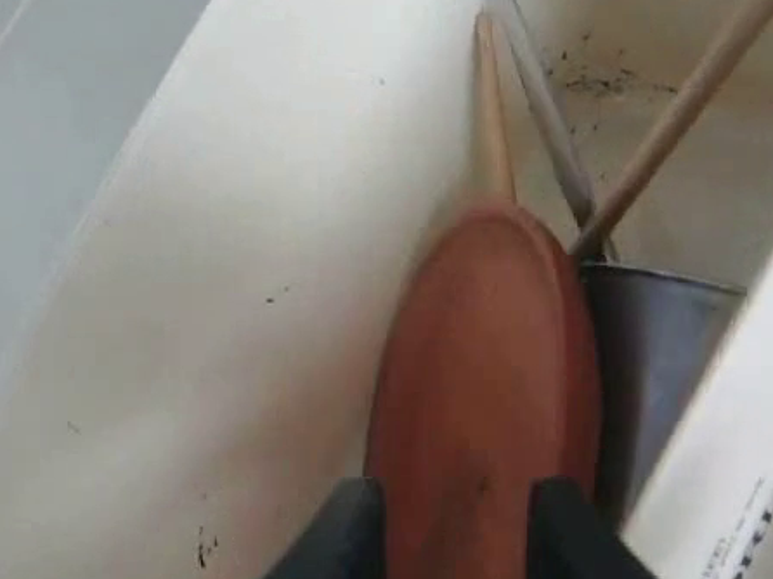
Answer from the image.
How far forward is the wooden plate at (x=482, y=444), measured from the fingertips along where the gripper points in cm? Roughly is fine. 10
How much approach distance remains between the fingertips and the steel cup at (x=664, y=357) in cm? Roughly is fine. 9
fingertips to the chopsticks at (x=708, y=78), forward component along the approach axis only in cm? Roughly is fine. 19
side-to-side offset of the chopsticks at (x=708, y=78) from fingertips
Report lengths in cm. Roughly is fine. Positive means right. +9
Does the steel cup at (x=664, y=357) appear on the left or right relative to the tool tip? right
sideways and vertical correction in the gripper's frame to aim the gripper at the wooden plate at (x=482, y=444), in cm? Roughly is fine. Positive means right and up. (+1, -4)
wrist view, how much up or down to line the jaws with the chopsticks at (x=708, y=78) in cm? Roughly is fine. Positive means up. +4
